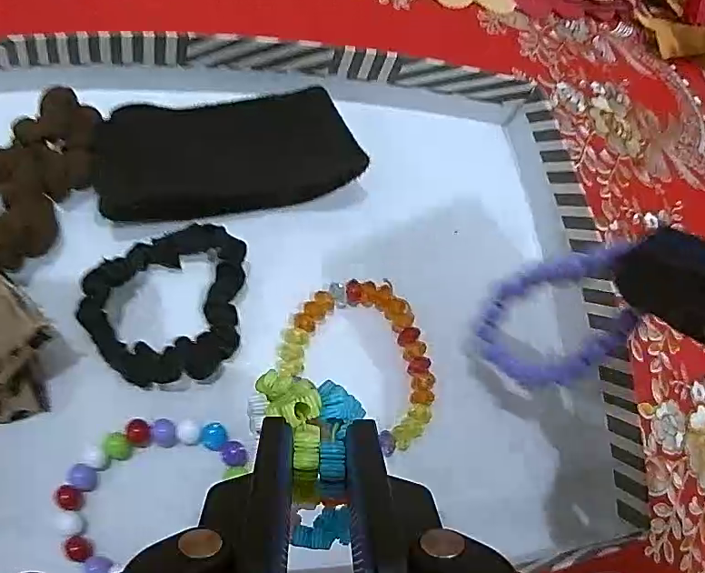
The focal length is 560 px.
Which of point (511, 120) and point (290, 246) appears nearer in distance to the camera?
point (290, 246)

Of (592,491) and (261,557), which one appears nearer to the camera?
(261,557)

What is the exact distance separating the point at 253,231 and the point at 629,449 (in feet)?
0.604

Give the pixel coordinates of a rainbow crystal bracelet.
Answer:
(368, 339)

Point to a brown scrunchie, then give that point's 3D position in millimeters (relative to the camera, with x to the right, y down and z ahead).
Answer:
(23,185), at (-130, -42, 192)

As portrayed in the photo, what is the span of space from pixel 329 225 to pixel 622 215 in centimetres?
18.7

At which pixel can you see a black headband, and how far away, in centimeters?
[232,157], 21.4 centimeters

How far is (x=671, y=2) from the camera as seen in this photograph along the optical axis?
0.430 m

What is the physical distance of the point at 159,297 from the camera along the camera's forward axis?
210mm

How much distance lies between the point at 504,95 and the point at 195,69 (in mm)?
159

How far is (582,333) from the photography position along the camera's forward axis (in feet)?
0.797

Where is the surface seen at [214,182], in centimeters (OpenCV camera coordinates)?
(-5.3, -4.1, 21.0)

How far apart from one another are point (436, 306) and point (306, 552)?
0.116 metres

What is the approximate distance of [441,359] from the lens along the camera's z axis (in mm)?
233

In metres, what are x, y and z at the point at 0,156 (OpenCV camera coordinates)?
(-0.143, -0.055, 0.192)

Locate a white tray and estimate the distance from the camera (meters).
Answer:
(232, 53), 0.237 meters

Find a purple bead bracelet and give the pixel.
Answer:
(550, 330)

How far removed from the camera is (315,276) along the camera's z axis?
23.2 centimetres

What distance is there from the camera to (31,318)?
6.41 inches

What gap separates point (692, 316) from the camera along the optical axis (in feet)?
0.413

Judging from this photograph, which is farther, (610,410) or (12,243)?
(610,410)

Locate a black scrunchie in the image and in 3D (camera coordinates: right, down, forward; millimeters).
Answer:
[163, 307], at (-73, 8, 209)

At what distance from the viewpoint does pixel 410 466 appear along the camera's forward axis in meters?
0.211
